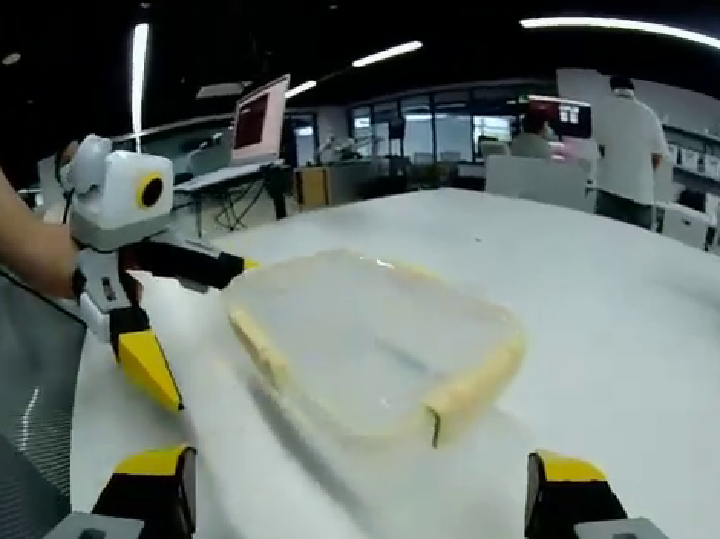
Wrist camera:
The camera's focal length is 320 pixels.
Tell me how far it is between the monitor located at <256, 118> and point <487, 369>. Answer: Approx. 95.7 cm
Distance of the monitor located at <256, 118> from the lens? Answer: Approx. 85.5 cm
Which one is closer to the lens, point <593, 362> or point <487, 369>, in this image? Answer: Point <487, 369>
